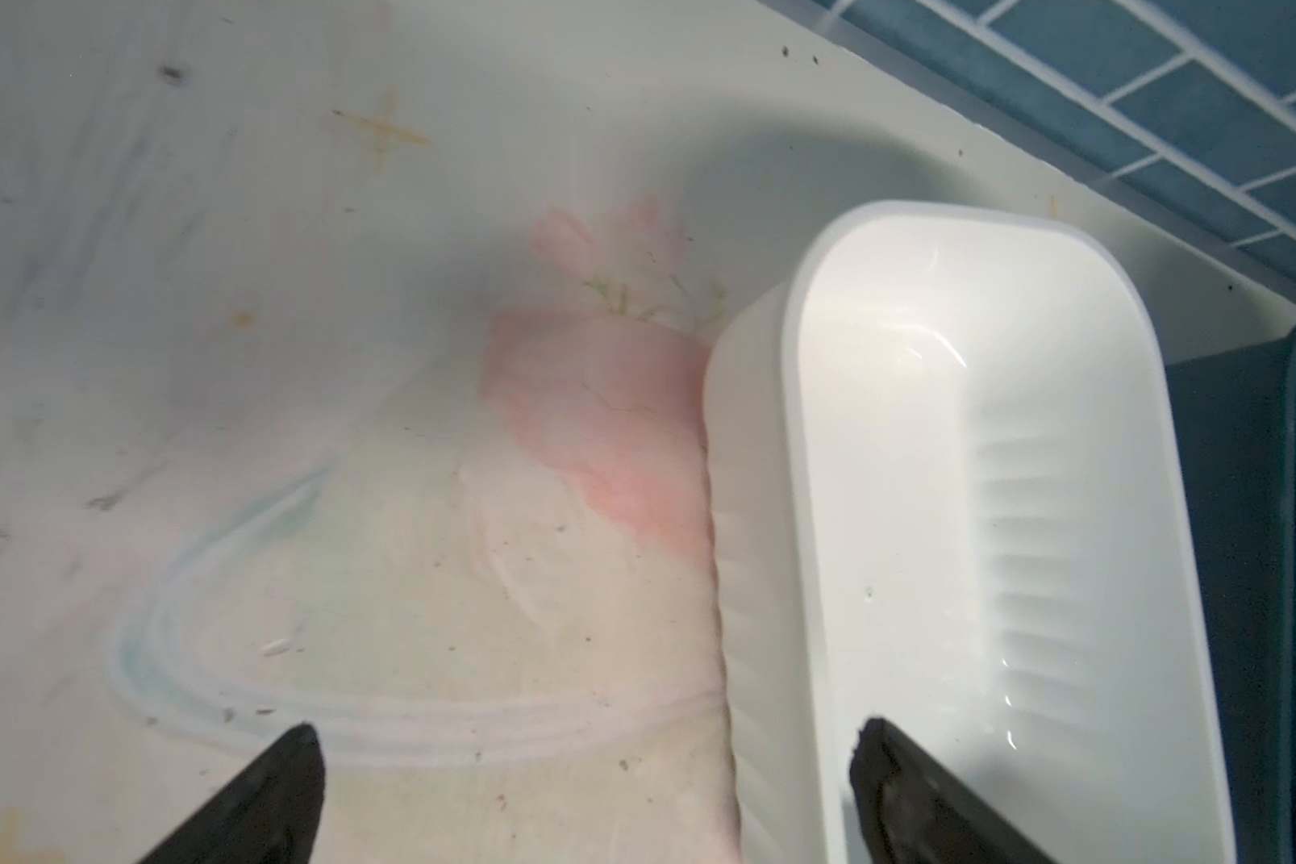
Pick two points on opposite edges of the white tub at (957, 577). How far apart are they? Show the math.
True span ~ 17.2 cm
Opposite edges: (718, 570), (1187, 524)
Span in pixels = sqrt((1187 - 718)**2 + (570 - 524)**2) = 471 px
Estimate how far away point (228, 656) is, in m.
0.157
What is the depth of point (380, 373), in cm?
17.7
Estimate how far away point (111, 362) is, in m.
0.156
